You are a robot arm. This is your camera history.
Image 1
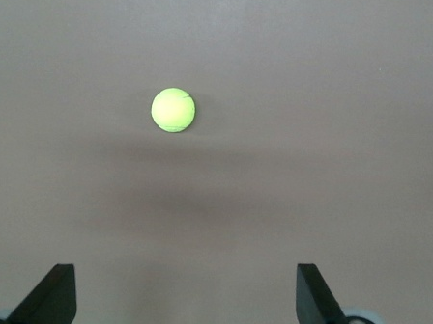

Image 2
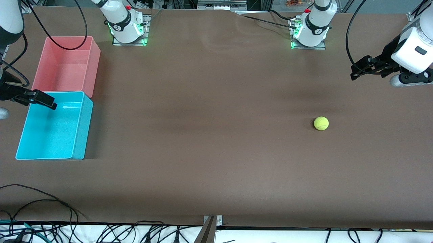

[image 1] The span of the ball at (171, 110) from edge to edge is 0.07 m.
